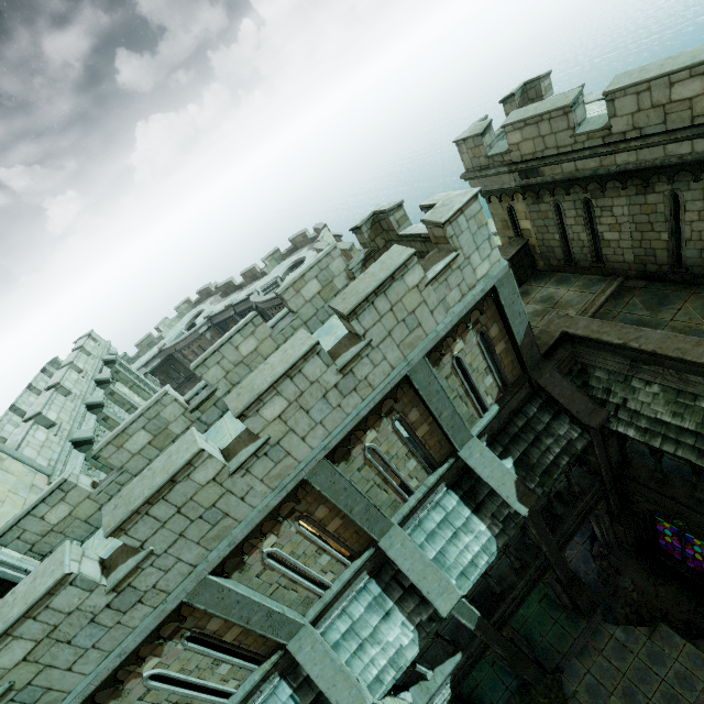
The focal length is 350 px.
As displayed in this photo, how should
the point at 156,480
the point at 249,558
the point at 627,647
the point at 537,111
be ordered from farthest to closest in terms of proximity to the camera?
the point at 627,647 → the point at 537,111 → the point at 249,558 → the point at 156,480

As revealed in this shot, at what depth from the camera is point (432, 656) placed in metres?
10.8

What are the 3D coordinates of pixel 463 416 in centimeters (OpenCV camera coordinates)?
(312, 180, 984)

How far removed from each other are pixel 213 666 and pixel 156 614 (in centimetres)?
257

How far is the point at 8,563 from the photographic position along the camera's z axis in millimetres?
7953

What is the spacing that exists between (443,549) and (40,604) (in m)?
8.69

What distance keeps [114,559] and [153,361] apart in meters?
37.2

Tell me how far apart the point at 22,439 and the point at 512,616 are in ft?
54.5

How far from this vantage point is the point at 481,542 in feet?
32.2

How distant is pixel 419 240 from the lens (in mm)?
9609

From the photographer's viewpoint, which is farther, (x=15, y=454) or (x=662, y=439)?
(x=15, y=454)

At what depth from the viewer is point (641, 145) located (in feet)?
28.7

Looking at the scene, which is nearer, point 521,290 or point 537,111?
point 537,111

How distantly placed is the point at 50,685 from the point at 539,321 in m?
15.2

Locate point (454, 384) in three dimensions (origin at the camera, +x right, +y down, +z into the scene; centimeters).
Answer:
(272, 86, 931)

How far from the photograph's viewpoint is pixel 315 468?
7527 millimetres

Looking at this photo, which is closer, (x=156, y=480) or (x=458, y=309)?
(x=156, y=480)

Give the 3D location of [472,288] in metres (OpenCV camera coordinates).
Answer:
(2.89, -1.52, 8.44)

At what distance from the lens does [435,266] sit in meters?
7.84

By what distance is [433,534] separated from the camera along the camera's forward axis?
386 inches

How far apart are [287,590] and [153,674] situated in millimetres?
3042

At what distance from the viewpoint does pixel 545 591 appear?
1536cm

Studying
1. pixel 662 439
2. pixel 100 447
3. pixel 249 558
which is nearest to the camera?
pixel 249 558
